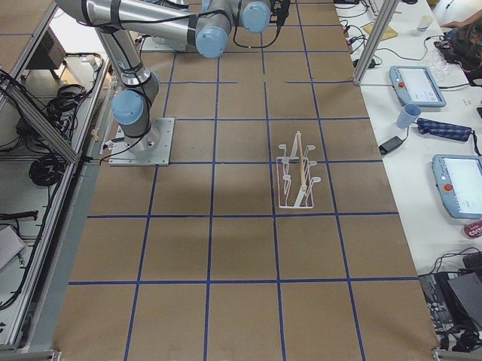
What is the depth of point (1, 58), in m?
1.470
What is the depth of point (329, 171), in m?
1.155
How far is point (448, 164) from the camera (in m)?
1.222
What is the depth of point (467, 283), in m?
0.883
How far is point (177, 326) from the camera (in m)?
0.880
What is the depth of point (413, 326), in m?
0.871
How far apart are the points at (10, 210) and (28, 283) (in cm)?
52.6
